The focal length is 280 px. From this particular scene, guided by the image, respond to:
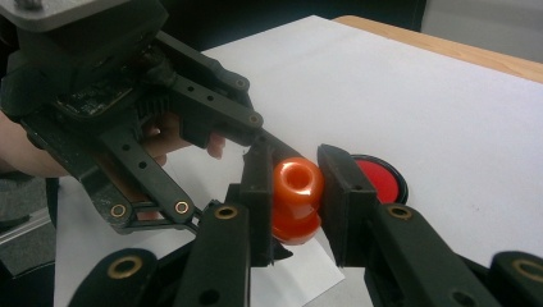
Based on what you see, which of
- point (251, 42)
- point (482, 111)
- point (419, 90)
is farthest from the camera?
point (251, 42)

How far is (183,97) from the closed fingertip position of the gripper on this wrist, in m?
0.062

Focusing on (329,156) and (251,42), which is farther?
(251,42)

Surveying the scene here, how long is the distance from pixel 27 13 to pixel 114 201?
0.063m

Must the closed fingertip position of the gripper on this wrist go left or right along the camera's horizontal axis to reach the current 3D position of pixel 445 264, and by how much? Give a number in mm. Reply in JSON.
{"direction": "right", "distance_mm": 24}

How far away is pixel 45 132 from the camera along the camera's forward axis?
0.105 m

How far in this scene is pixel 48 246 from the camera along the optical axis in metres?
1.016

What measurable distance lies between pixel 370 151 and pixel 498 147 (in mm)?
110

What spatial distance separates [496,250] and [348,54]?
1.068ft

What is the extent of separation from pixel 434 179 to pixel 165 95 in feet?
0.706

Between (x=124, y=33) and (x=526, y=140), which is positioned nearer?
(x=124, y=33)

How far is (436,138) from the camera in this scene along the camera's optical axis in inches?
10.42

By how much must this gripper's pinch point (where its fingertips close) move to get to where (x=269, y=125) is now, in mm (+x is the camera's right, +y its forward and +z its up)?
(-10, 200, 37)

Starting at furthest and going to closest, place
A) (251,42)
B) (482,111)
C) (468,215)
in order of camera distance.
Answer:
(251,42), (482,111), (468,215)

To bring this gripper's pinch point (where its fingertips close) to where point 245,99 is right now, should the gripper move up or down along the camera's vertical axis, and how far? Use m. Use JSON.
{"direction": "up", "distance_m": 0.036}

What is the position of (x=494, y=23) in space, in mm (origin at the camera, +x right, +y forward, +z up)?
(1050, 1295, 608)

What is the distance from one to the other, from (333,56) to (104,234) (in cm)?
37.3

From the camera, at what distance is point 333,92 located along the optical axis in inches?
13.76

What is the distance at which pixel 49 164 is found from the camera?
0.140 meters

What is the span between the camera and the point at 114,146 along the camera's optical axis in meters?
0.109

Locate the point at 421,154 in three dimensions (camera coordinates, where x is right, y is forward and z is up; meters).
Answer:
(0.137, 0.252, -0.001)

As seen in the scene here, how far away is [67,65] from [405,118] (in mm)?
293

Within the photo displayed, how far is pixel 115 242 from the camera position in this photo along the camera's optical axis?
0.221 metres

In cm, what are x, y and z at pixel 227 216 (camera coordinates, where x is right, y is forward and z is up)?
(-1.1, 6.8, -1.5)

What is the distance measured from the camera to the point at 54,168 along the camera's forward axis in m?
0.143

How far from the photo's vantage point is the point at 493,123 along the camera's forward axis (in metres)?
0.271
